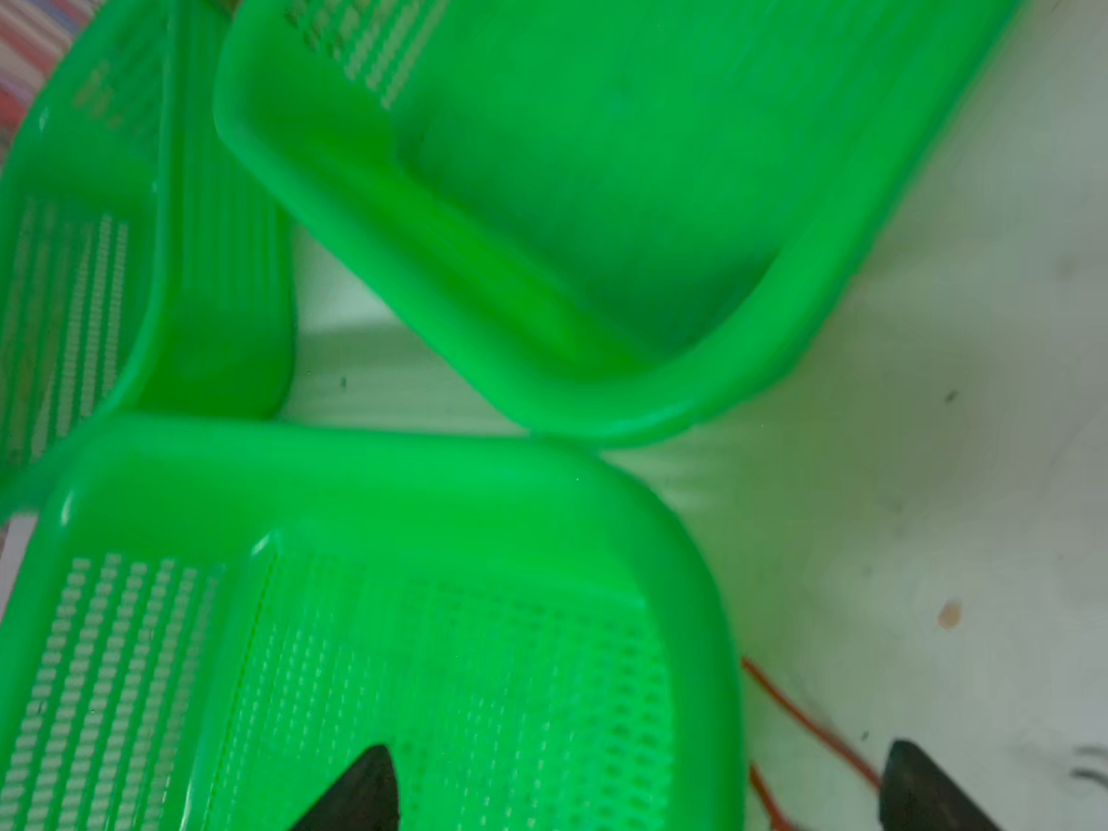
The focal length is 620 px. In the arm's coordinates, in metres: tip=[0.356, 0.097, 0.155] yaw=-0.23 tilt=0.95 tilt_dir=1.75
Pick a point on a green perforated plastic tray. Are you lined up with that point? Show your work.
Green perforated plastic tray: pixel (593, 95)
Going straight down, the gripper lands at: (824, 726)
Gap right in the picture: about -0.078 m
Gap up in the picture: about 0.276 m
Picture right, in the arm's axes = (cos(yaw), sin(yaw)) = (cos(-0.23), sin(-0.23)) = (0.974, -0.228)
Picture up, in the arm's axes = (-sin(yaw), cos(yaw)) = (0.228, 0.974)
Move = gap right * picture right + gap up * picture up = -0.078 * (0.974, -0.228) + 0.276 * (0.228, 0.974) = (-0.013, 0.287) m
New position = tip + move = (0.356, 0.097) + (-0.013, 0.287) = (0.343, 0.384) m
Distance to move = sqrt((-0.013)^2 + 0.287^2) = 0.287 m
Lined up (within 0.02 m)? 0.287 >= 0.02, so no
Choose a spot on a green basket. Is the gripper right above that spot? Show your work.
Green basket: pixel (183, 301)
Going straight down, the gripper lands at: (824, 726)
Gap right in the picture: about -0.282 m
Gap up in the picture: about 0.188 m
Picture right, in the arm's axes = (cos(yaw), sin(yaw)) = (cos(-0.23), sin(-0.23)) = (0.974, -0.228)
Picture up, in the arm's axes = (-sin(yaw), cos(yaw)) = (0.228, 0.974)
Move = gap right * picture right + gap up * picture up = -0.282 * (0.974, -0.228) + 0.188 * (0.228, 0.974) = (-0.232, 0.247) m
New position = tip + move = (0.356, 0.097) + (-0.232, 0.247) = (0.124, 0.344) m
Distance to move = sqrt((-0.232)^2 + 0.247^2) = 0.339 m
Lined up (within 0.02 m)? 0.339 >= 0.02, so no
